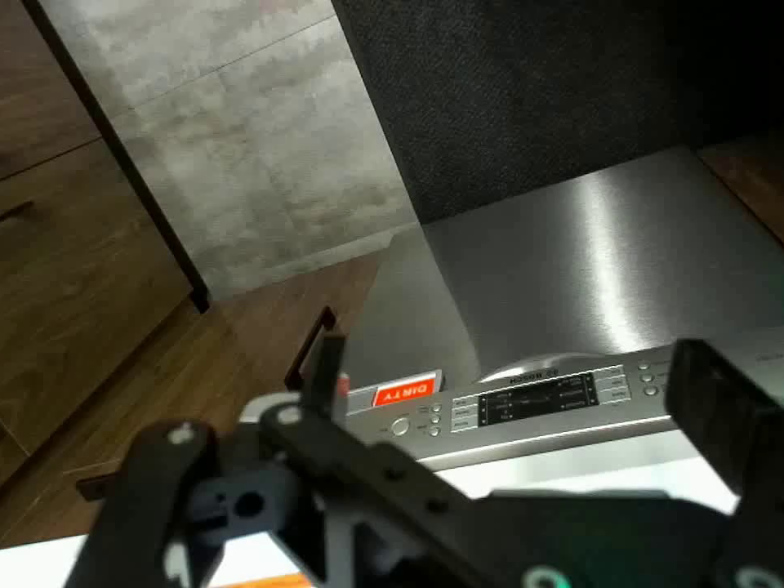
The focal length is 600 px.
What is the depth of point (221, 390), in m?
0.996
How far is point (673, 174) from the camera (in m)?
1.008
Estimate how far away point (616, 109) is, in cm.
115.6
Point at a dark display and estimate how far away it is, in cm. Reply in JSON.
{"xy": [562, 394], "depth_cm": 59.8}
